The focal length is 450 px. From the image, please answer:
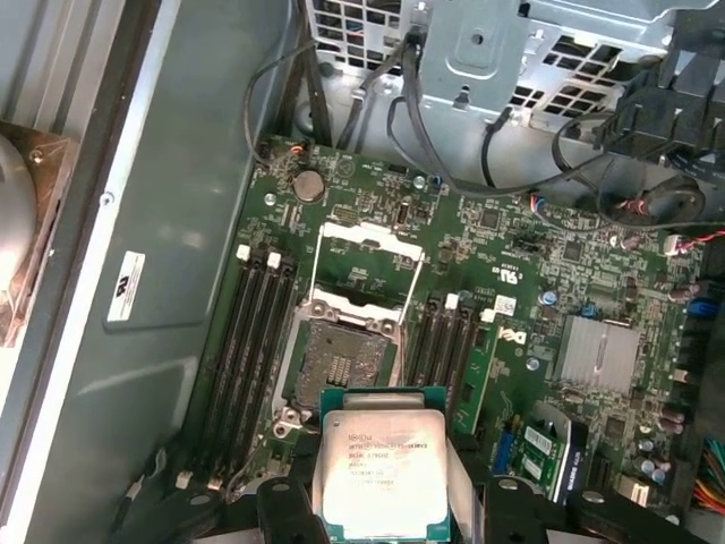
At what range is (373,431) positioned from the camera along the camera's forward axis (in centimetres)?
15.5

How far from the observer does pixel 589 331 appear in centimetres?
28.2

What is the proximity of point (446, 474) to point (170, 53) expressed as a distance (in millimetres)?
192

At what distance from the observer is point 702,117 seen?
0.228 metres

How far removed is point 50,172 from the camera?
1.053 feet

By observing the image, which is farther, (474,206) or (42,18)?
(42,18)

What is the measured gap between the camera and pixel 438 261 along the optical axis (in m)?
0.299

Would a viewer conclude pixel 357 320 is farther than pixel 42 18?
No

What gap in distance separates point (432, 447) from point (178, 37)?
0.188 metres

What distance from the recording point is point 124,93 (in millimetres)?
155

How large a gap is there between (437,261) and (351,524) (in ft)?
0.600

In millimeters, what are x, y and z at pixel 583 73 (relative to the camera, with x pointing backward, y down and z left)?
(-257, -118, -129)

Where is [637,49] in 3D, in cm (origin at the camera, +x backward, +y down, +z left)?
(-22.7, -11.7, -14.2)

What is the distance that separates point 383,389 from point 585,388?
18.9cm

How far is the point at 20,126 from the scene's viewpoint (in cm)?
32.2

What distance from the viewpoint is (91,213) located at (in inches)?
5.99

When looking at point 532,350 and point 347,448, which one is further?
point 532,350
